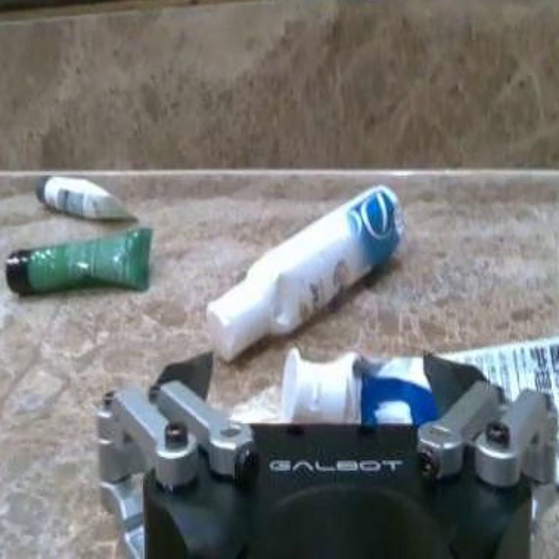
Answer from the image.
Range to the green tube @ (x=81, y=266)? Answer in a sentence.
Along the camera's viewing axis, the green tube @ (x=81, y=266) is 341 mm out.
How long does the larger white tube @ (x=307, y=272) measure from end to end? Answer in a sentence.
At full length, the larger white tube @ (x=307, y=272) measures close to 140 mm.
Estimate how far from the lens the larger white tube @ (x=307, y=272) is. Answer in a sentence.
The camera sees the larger white tube @ (x=307, y=272) at a depth of 287 mm.
